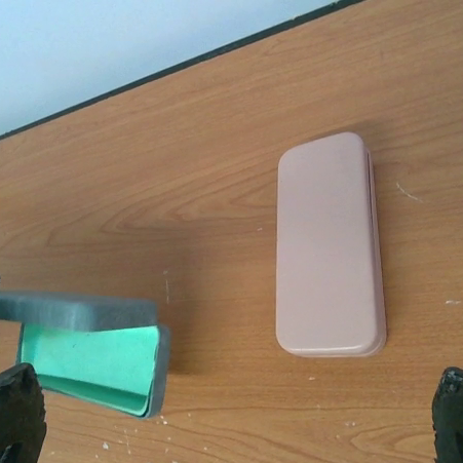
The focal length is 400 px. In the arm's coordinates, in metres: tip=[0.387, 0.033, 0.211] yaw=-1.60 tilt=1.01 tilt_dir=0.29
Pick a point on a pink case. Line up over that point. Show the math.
Pink case: pixel (330, 292)
Where the gripper would land: (380, 417)
Offset right in the image ≈ -0.015 m
Offset up in the image ≈ 0.076 m
Image right, in the arm's axes = (cos(yaw), sin(yaw)) = (cos(-1.60), sin(-1.60)) = (-0.029, -1.000)
Image up, in the arm's axes = (-sin(yaw), cos(yaw)) = (1.000, -0.029)
Move = offset right × image right + offset up × image up = -0.015 × (-0.029, -1.000) + 0.076 × (1.000, -0.029) = (0.076, 0.013) m
New position = tip + move = (0.387, 0.033) + (0.076, 0.013) = (0.463, 0.046) m
Length of the move = √(0.076² + 0.013²) = 0.077 m
Lined up before moving (within 0.02 m)? 0.077 ≥ 0.02, so no
